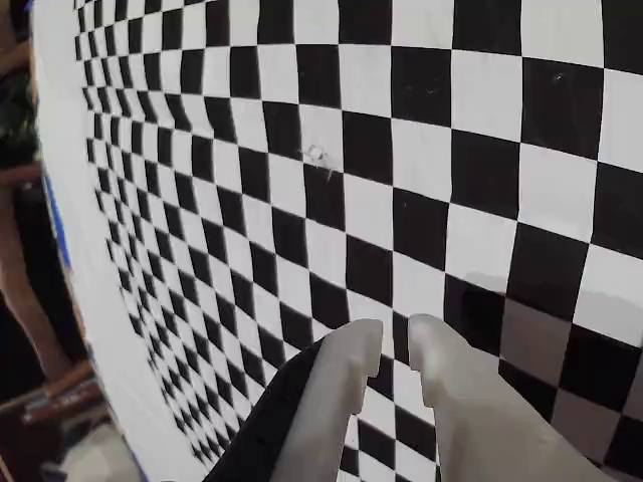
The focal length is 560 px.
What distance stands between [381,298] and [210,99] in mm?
108

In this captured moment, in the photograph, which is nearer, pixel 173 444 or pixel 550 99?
pixel 550 99

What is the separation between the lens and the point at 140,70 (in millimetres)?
252

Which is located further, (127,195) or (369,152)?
(127,195)

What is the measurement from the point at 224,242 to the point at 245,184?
0.040m

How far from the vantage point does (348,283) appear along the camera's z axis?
0.185 metres

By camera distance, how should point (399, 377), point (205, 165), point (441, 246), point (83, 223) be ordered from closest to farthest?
point (441, 246), point (399, 377), point (205, 165), point (83, 223)

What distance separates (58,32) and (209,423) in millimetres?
337

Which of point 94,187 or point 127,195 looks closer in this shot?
point 127,195

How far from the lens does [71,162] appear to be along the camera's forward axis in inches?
16.32

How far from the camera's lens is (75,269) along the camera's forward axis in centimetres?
52.6

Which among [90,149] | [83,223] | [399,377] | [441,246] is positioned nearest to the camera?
[441,246]

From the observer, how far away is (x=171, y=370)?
1.226ft

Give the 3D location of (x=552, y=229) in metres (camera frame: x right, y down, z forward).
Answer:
(0.045, -0.002, 0.123)

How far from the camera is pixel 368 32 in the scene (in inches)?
5.68

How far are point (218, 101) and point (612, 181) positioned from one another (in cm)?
15.5

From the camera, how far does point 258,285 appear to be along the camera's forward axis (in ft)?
0.754

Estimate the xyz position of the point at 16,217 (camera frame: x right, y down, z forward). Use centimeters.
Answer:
(-56.4, -3.2, 73.0)

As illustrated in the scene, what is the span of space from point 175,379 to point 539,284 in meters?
0.316

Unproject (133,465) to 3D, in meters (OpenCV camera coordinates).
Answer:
(-0.588, 0.589, 1.188)

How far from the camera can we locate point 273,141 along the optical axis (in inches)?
7.50

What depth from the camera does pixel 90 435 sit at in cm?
120.7

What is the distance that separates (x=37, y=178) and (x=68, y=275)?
26.0 centimetres
